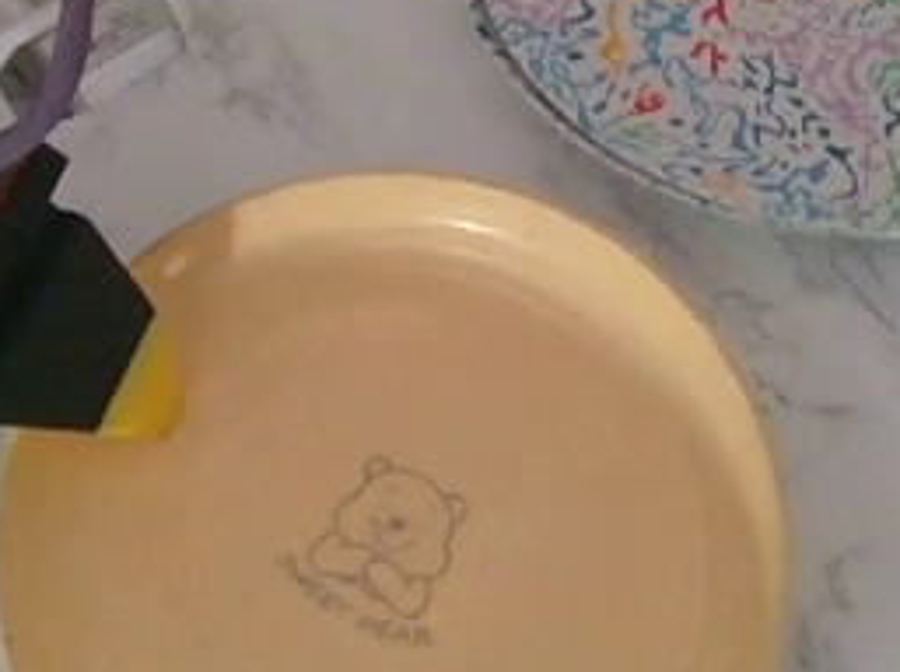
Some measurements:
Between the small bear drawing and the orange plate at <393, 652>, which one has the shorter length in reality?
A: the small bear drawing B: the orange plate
A: the small bear drawing
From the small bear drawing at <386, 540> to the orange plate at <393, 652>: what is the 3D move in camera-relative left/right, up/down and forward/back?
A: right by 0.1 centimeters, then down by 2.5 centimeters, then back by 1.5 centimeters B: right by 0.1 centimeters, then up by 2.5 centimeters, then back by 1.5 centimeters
A: right by 0.1 centimeters, then down by 2.5 centimeters, then back by 1.5 centimeters
